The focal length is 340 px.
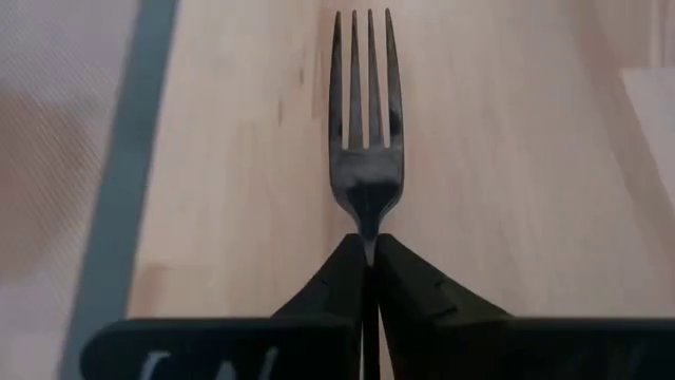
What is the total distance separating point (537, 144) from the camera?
150mm

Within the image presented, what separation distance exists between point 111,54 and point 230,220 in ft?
0.427

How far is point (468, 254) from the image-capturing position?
0.137m

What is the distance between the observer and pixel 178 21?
198 millimetres

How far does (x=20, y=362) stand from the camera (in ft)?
0.455

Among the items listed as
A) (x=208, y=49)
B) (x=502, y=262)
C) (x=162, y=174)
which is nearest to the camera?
(x=502, y=262)

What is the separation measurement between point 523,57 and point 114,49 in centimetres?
22.3

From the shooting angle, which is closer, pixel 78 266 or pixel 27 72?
pixel 78 266

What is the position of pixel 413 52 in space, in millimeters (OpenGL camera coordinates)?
(38, 72, -173)

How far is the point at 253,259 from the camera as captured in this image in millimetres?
145

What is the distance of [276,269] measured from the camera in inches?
5.59

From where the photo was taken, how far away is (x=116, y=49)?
0.195 metres

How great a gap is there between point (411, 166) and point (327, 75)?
6.5 centimetres

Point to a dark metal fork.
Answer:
(366, 158)

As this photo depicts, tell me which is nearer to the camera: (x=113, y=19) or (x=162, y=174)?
(x=162, y=174)

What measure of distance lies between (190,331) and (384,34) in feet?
0.586

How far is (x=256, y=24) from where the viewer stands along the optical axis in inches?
7.50

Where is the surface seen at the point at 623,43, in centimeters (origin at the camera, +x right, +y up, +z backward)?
(13.7, 7.2, -16.4)
